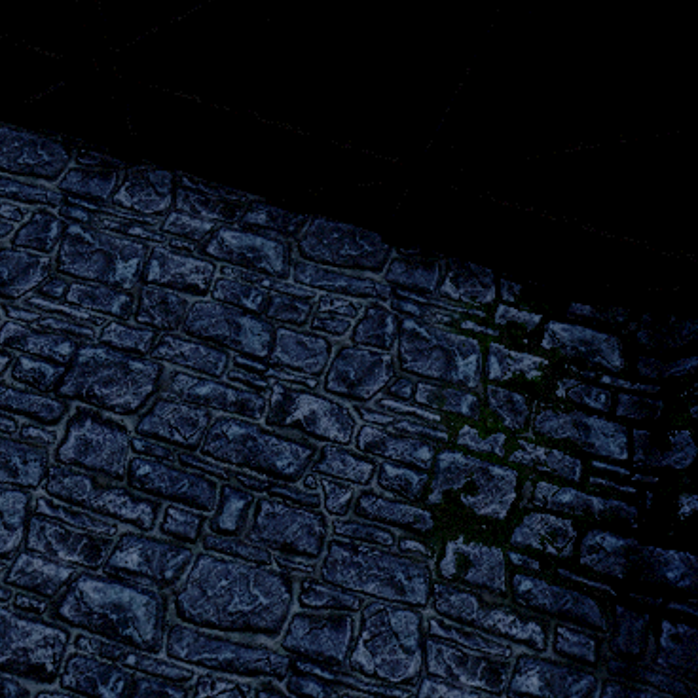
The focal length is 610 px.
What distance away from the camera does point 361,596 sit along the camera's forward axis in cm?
543

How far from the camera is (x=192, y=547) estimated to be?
5.27m

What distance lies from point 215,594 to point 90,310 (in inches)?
111

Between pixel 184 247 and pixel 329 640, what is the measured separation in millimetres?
3821

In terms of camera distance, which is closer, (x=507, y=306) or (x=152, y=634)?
(x=152, y=634)

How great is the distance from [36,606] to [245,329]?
115 inches

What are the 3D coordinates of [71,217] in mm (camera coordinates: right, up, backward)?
(-2844, 1350, -5851)

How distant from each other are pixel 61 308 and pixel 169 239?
125cm

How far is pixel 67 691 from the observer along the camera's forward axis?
15.8 ft

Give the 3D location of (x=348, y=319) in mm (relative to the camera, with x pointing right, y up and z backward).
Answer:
(-30, 310, -6093)

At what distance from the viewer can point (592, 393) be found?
6.34 m

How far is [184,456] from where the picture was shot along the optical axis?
546cm

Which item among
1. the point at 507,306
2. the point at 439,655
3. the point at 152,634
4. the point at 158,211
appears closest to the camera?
the point at 152,634

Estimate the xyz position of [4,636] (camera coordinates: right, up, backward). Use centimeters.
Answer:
(-278, -230, -483)

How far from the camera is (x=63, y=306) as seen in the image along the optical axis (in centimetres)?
560

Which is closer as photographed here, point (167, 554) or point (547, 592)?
point (167, 554)

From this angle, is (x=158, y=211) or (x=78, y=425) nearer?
(x=78, y=425)

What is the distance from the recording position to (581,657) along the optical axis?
560cm

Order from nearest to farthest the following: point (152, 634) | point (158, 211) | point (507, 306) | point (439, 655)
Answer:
point (152, 634) → point (439, 655) → point (158, 211) → point (507, 306)

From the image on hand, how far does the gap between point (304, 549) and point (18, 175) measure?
4.67 metres

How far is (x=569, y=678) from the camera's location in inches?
219

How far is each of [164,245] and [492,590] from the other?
14.5ft

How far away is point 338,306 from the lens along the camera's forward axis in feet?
20.0
